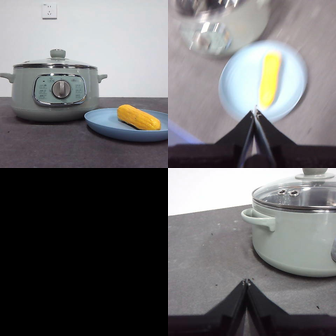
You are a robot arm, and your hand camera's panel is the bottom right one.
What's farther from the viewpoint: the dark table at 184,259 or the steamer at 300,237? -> The dark table
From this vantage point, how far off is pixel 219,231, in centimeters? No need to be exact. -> About 54 cm
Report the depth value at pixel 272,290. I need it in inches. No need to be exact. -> About 11 in
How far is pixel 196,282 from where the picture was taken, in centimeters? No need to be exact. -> About 32 cm
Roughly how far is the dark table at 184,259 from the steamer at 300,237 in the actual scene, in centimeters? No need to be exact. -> About 29 cm
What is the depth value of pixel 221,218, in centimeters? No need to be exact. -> About 64 cm
